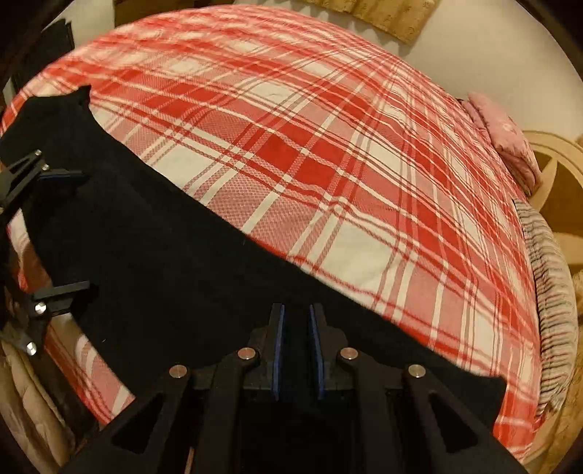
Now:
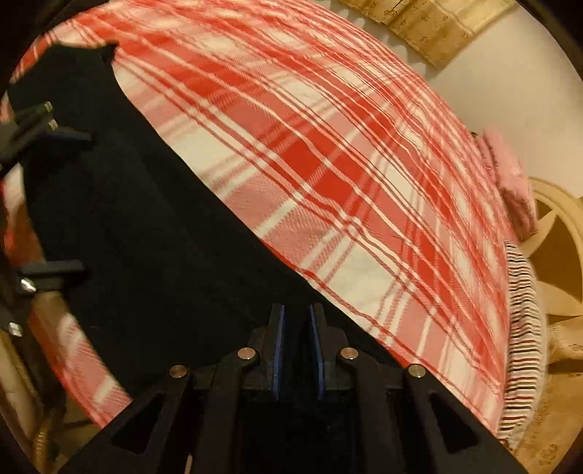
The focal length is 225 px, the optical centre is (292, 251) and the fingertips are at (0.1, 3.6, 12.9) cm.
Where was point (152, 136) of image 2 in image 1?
[135, 162]
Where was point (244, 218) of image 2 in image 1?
[229, 219]
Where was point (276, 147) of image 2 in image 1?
[251, 148]
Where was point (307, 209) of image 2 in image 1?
[290, 198]
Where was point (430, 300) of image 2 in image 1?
[439, 267]
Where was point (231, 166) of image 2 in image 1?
[210, 174]
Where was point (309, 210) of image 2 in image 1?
[292, 198]
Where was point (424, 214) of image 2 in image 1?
[418, 184]
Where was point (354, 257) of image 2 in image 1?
[345, 235]
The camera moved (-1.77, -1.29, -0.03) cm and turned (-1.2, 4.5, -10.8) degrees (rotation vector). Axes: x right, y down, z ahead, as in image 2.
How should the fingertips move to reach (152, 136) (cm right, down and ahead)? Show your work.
In image 1: (135, 162)
Lens distortion: too large to triangulate
Depth by eye ≈ 13.0 cm
Right of the camera ≈ -10.8 cm
Down from the camera ≈ -8.8 cm
Offset = (right, down, depth) − fingertips = (-10.8, -8.8, 13.0) − (0.1, 3.6, 12.9) = (-10.9, -12.4, 0.1) cm
Between the fingers? no
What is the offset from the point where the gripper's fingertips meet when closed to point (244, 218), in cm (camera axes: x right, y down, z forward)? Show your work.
In image 1: (229, 219)
Lens distortion: small
Without the rotation = (229, 219) rotated by (1.2, -4.5, 10.8) degrees = (217, 200)
Parallax in x = 217 − 244 = -27 px
Pixels from centre = 217 − 292 = -75 px
Depth = (focal length × move right − pixels from centre × move ahead) / parallax = (225 × (-1.77) − (-75) × (-0.03)) / (-27) = (-398.25 − 2.25) / (-27) = -400.5 / (-27) = 14.8 cm
Right of the camera = (x − centre x) × depth / focal length = (244 − 292) × 14.8 / 225 = -3.2 cm
Down from the camera = (y − centre y) × depth / focal length = (218 − 251) × 14.8 / 225 = -2.2 cm
Offset = (right, down, depth) − fingertips = (-3.2, -2.2, 14.8) − (0.1, 3.6, 12.9) = (-3.3, -5.8, 1.9) cm
Between the fingers? no
